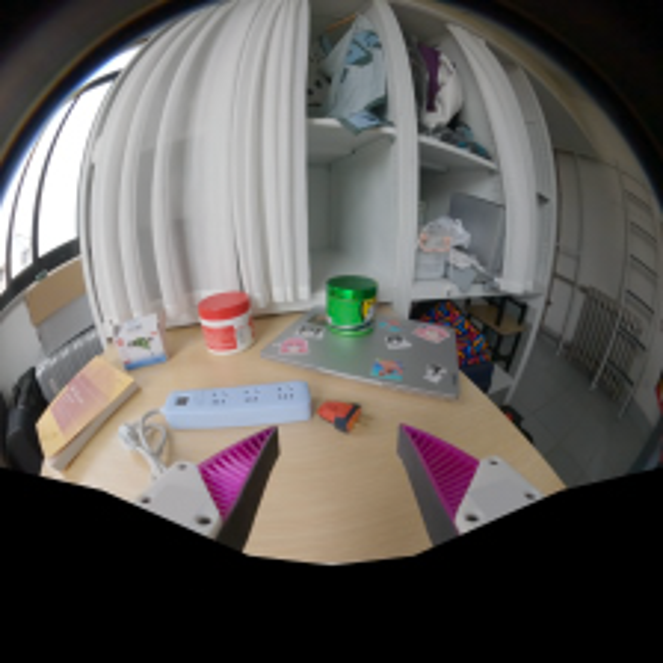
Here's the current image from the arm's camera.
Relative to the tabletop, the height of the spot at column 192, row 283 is 10.3 centimeters.
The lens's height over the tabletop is 23.4 centimeters.
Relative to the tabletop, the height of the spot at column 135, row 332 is 6.9 centimeters.
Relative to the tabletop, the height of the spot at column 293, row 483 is 0.0 centimeters.
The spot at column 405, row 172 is 32.8 centimeters above the tabletop.
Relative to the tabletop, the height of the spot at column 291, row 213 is 22.3 centimeters.
